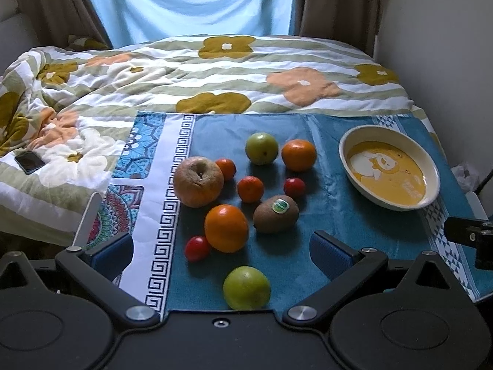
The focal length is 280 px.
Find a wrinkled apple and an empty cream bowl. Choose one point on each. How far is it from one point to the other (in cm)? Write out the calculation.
Wrinkled apple: pixel (198, 182), depth ≈ 36.2 cm
Empty cream bowl: pixel (427, 174), depth ≈ 39.8 cm
Difference across the image ≈ 40.5 cm
Depth difference = 39.8 - 36.2 = 3.6 cm
Distance = √(difference across the image² + depth difference²) = √(40.5² + 3.6²) = 40.7 cm
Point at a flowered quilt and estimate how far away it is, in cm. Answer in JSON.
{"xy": [189, 78], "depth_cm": 107.0}
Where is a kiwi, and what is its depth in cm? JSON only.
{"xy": [276, 214], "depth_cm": 34.8}
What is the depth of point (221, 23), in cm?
154.4
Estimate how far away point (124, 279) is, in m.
0.322
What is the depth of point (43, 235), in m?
0.690
